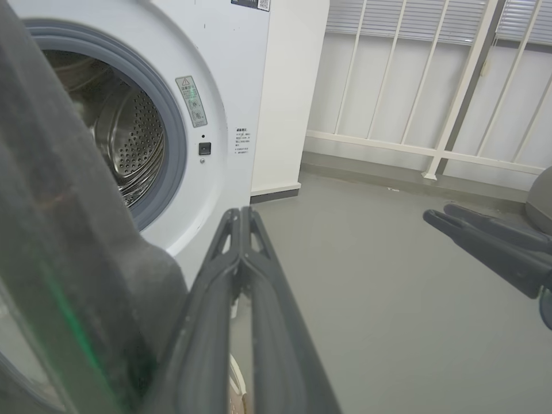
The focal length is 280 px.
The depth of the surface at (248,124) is 49.3 cm.
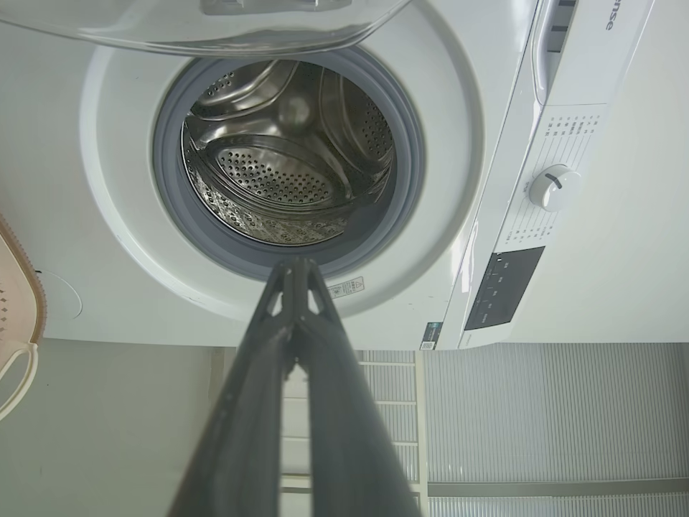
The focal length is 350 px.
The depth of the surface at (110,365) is 84.5 cm.
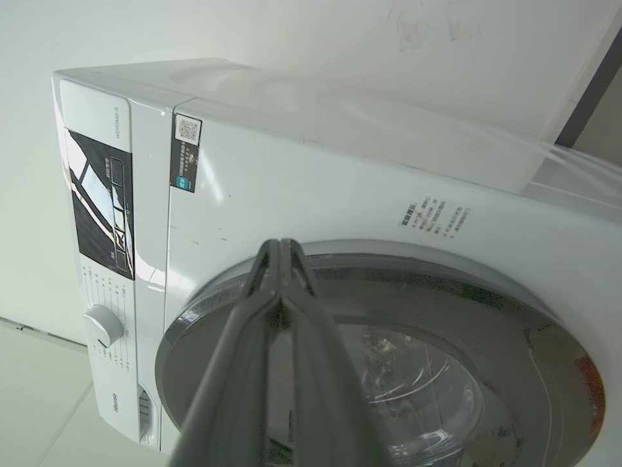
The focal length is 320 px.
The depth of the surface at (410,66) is 74.9 cm.
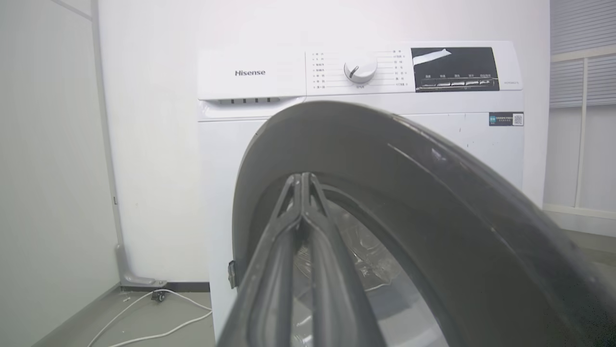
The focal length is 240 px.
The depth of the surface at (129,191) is 105.6 cm.
